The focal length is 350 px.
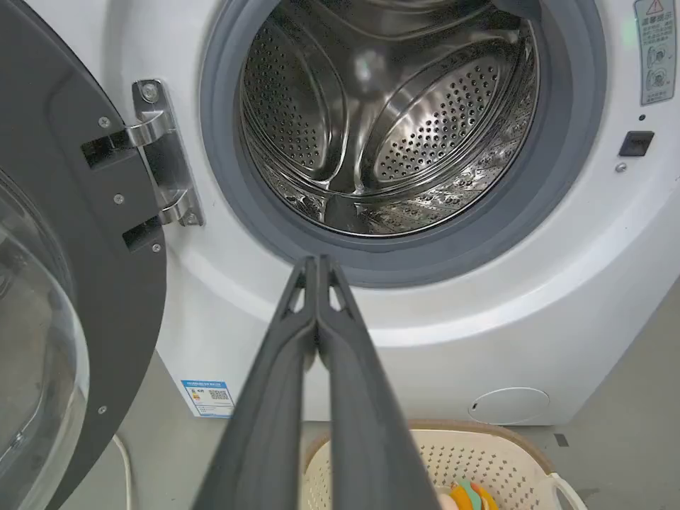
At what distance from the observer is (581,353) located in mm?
434

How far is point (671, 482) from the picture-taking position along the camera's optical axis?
0.51 meters

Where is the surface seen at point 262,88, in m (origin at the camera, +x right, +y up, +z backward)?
(-0.084, 0.178, -0.361)

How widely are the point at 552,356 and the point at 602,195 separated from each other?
217 millimetres

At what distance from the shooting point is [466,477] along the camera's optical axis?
479 mm

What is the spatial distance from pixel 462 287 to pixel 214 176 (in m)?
0.29

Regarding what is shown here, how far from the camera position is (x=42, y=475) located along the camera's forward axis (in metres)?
0.20

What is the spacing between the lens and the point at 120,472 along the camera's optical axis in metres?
0.54

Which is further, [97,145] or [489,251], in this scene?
[489,251]

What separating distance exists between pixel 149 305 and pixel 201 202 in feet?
0.36

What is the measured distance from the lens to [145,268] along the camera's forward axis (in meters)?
0.30

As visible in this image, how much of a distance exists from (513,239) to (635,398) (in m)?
0.50

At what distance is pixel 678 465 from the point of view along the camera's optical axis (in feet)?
1.71

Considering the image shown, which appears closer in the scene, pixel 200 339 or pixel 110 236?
pixel 110 236

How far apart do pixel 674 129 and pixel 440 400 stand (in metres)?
0.41

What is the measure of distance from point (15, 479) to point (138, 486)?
382 millimetres

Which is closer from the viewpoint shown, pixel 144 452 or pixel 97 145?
pixel 97 145

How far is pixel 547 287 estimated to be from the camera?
0.39m

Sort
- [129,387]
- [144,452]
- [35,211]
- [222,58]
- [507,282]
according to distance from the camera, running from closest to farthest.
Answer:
[35,211] < [222,58] < [129,387] < [507,282] < [144,452]

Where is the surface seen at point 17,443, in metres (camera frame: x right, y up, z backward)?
(-0.247, -0.145, -0.246)

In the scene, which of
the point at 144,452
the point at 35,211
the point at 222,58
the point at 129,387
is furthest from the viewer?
the point at 144,452

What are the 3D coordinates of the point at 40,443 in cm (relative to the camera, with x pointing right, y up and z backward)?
(-20.3, -12.8, -22.0)

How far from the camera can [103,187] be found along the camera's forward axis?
0.807 feet
